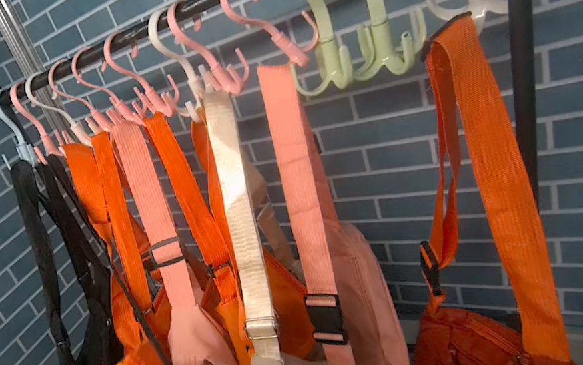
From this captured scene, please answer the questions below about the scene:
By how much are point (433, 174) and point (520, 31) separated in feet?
1.006

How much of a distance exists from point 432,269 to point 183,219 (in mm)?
328

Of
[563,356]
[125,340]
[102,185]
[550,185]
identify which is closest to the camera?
[563,356]

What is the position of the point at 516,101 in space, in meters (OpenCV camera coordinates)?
(0.188, -0.064, 0.474)

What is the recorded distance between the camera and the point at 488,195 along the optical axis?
1.523 ft

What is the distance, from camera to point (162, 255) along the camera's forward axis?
546 millimetres

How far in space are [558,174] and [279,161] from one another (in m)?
0.369

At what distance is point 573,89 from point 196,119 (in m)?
0.431

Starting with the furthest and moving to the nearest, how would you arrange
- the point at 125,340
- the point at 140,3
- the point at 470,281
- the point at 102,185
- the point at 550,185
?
the point at 470,281 > the point at 140,3 > the point at 550,185 > the point at 125,340 > the point at 102,185

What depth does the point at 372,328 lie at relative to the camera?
2.095 ft

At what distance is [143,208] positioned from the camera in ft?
1.789

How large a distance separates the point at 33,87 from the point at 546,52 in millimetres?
618

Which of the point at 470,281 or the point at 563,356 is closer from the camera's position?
the point at 563,356

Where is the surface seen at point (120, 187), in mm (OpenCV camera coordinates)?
(-227, 6, 564)

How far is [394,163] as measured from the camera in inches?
29.20

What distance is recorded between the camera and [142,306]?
22.58 inches

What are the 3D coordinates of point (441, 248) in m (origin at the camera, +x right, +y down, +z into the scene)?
(0.177, 0.081, 0.635)

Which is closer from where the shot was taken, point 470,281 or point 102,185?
point 102,185

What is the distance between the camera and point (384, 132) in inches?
28.39

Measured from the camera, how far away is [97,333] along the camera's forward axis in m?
0.670

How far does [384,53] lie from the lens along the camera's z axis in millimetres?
459

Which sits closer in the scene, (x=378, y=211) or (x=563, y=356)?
(x=563, y=356)

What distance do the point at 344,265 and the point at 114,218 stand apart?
0.317 metres
